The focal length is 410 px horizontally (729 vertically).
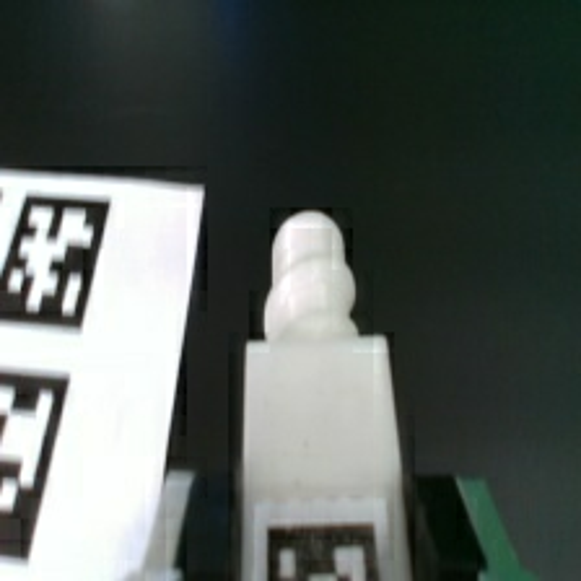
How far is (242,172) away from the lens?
0.23 metres

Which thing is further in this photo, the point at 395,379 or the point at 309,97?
the point at 309,97

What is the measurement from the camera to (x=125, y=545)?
0.544ft

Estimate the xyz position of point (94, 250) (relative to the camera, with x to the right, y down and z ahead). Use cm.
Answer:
(-10.4, -1.0, 21.4)

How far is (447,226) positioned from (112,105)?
201 millimetres

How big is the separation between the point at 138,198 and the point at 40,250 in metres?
0.05

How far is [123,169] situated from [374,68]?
15.9 cm

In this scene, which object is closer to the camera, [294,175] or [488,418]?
[488,418]

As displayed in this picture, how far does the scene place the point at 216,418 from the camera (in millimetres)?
185

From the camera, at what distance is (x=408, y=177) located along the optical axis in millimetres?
236

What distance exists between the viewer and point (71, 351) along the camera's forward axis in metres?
0.19

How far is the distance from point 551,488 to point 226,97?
0.21 meters

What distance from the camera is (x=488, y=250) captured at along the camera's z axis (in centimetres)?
21.9

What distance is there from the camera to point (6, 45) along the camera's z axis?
0.882ft

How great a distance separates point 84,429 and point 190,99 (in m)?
0.13

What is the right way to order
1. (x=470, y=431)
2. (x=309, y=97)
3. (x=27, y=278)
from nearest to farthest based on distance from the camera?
(x=470, y=431)
(x=27, y=278)
(x=309, y=97)

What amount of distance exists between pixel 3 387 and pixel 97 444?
0.05 metres

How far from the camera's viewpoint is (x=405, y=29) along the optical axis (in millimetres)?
281

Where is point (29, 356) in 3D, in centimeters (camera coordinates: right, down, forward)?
(-12.4, 1.9, 19.3)

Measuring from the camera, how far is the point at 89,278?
20.8cm

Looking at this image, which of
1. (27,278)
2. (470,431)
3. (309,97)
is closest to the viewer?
(470,431)

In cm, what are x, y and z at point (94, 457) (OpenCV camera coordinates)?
(-8.6, 4.2, 17.8)
